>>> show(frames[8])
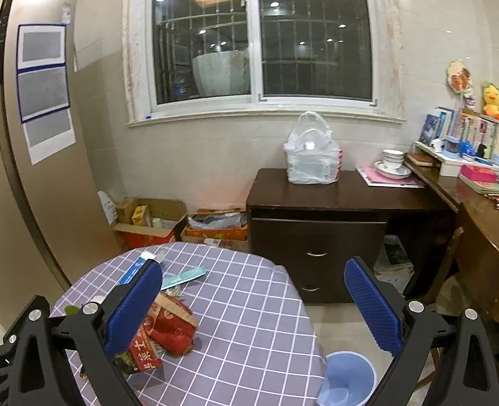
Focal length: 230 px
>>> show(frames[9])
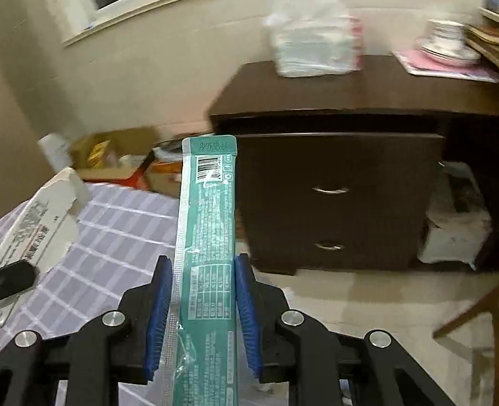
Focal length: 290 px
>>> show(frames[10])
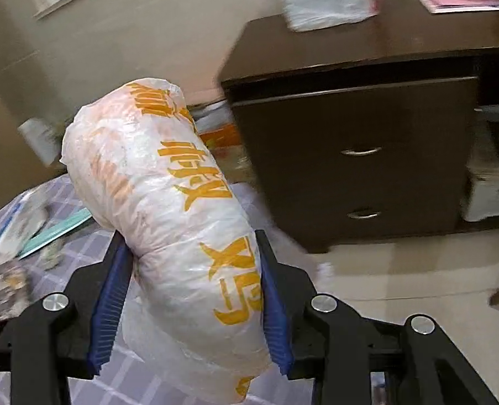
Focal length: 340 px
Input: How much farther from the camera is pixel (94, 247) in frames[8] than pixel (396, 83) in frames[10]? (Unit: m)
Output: 0.43 meters.
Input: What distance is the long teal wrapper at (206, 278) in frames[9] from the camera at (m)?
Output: 0.12 meters.
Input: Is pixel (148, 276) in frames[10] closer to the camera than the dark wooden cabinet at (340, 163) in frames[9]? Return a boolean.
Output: True
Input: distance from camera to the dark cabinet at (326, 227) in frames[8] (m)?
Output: 0.83 meters.
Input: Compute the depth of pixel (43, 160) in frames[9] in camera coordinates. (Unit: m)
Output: 1.03 meters.
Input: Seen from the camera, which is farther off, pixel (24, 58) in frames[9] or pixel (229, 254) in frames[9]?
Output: Pixel (24, 58) in frames[9].
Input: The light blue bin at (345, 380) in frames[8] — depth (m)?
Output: 0.66 meters.
